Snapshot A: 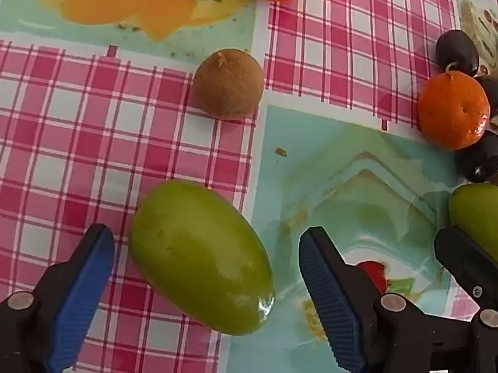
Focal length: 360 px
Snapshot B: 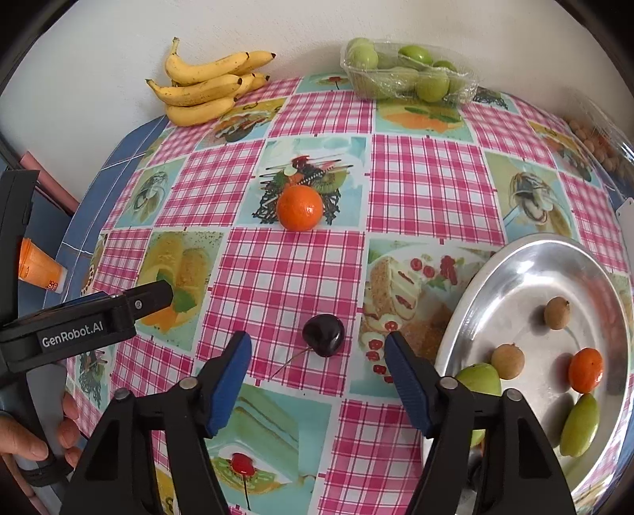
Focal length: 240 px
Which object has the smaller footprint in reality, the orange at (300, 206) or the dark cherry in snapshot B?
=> The dark cherry.
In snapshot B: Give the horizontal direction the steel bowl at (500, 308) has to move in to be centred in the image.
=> Left.
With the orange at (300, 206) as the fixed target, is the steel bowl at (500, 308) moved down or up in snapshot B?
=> Up.
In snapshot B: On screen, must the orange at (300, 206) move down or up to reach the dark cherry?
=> Down.
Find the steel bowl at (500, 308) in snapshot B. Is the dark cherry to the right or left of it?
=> Left.
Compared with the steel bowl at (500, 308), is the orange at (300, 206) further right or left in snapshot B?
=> Left.
